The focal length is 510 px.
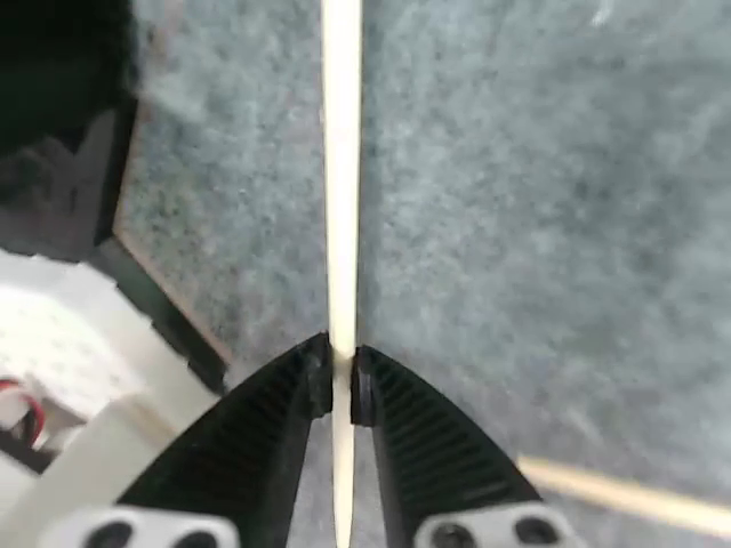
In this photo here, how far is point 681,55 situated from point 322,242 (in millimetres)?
73

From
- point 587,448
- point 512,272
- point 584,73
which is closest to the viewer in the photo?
point 584,73

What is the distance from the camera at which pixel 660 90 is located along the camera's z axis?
0.07 metres

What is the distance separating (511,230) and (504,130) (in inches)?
0.73

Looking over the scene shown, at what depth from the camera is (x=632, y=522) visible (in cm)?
13.1

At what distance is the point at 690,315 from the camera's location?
9.4 cm

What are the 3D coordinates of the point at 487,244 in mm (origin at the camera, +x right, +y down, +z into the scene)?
(21, -6, 97)

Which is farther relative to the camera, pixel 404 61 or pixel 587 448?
pixel 587 448

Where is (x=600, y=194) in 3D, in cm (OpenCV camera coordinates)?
(3.7, -1.3, 8.5)

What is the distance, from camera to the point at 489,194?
0.09m

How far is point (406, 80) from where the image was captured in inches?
3.29

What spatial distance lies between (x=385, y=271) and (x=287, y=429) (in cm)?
3.7

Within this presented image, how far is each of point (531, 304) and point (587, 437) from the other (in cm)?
3.9

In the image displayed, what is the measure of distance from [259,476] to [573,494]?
0.278 ft

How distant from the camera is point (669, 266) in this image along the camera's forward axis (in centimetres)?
8.9

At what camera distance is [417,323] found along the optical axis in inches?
4.42

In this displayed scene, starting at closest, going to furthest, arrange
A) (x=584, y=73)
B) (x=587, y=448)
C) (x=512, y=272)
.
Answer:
(x=584, y=73) < (x=512, y=272) < (x=587, y=448)

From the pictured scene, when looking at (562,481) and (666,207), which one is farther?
(562,481)

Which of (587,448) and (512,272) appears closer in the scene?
(512,272)

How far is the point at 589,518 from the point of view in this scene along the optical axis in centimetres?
13.4

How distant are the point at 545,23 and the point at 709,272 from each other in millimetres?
50

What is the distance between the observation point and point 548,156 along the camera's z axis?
0.275 feet

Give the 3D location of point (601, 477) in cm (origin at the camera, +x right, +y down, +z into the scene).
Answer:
(5.4, 4.9, 12.5)
